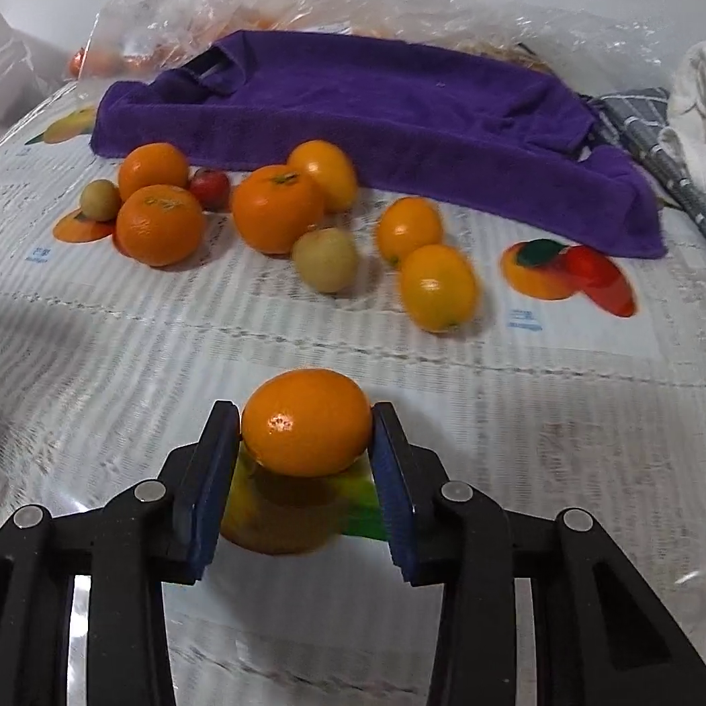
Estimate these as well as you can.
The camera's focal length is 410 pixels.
Query: What's the grasp width for the orange fruit seen at (307, 425)?
[A] 3.4 cm
[B] 5.6 cm
Result: [A]
Query: What's the range from the camera to the orange fruit seen at (307, 425)?
[A] 3.2 cm
[B] 5.6 cm
[C] 9.9 cm
[D] 17.6 cm
Result: [C]
Query: How far does the purple towel seen at (345, 82) sit from the orange fruit seen at (307, 425)?
[A] 54.3 cm
[B] 31.9 cm
Result: [B]
